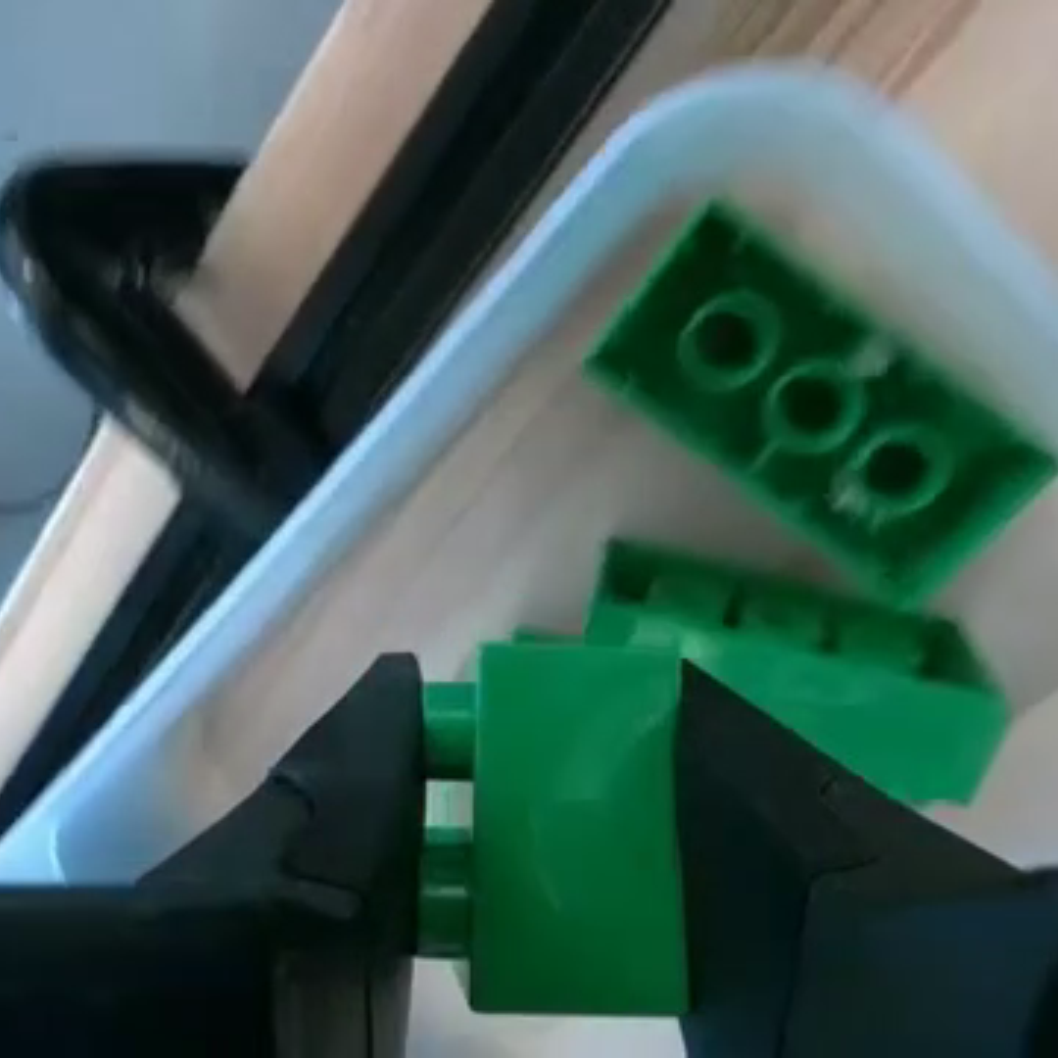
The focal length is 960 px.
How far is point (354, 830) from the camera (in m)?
0.066
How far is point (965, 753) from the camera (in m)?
0.145
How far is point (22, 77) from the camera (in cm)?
108.3
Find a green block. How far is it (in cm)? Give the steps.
Location: (739, 354)
Edges: (646, 281), (985, 540)
Size in pixels = √((985 − 646)² + (540 − 281)²) = 427 px
Real size ≈ 6.3 cm
Distance from the camera = focal length × real size / size in pixels = 960 × 6.3 / 427 = 14.2 cm
